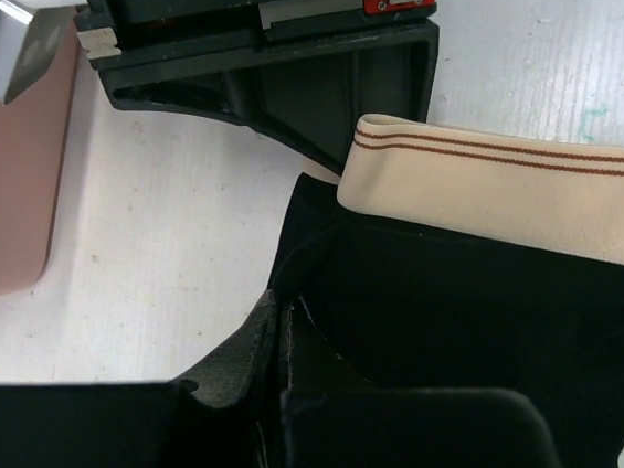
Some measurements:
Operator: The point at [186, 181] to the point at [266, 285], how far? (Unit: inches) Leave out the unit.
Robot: 2.6
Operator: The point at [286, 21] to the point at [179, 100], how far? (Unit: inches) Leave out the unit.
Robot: 1.7
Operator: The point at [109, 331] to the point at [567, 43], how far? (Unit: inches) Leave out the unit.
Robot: 10.3
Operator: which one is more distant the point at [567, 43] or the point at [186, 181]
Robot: point at [186, 181]
